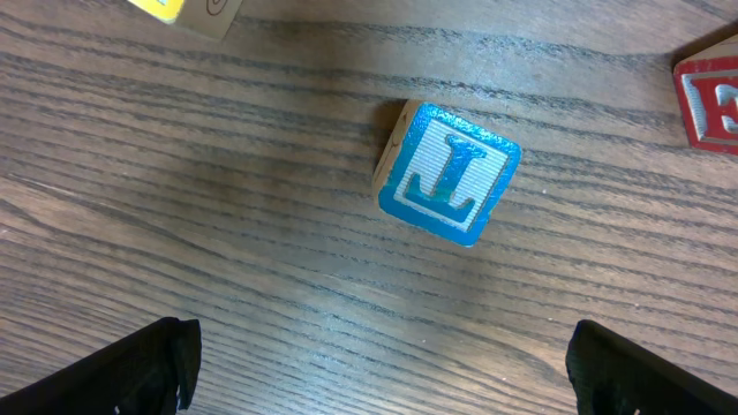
* **the red-faced cube at (709, 104) separation from fingertips:** 0.121 m
